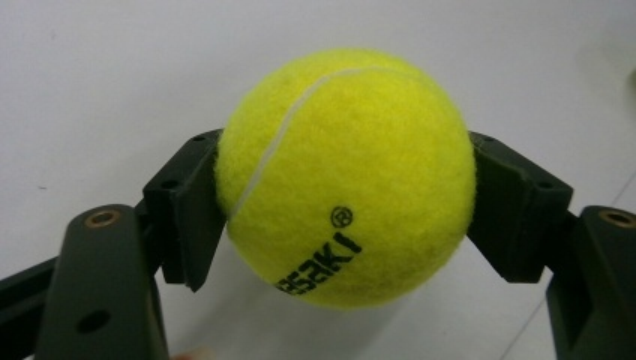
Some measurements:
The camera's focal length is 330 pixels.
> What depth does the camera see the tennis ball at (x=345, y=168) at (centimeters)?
The tennis ball at (x=345, y=168) sits about 7 cm away.
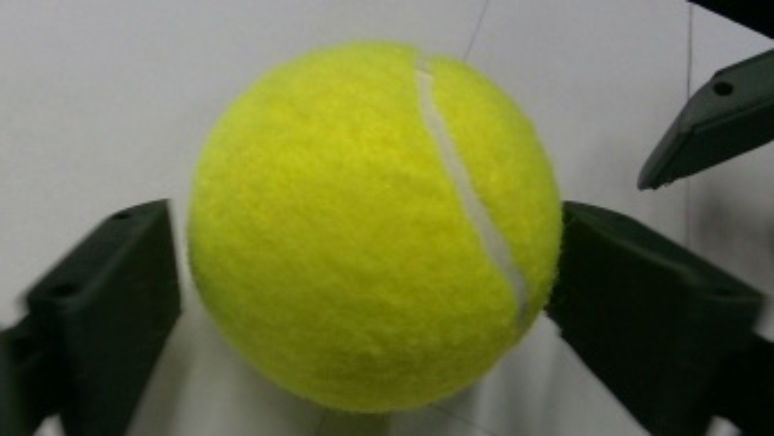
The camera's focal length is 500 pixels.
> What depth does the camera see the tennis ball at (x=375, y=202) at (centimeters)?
The tennis ball at (x=375, y=202) sits about 6 cm away.
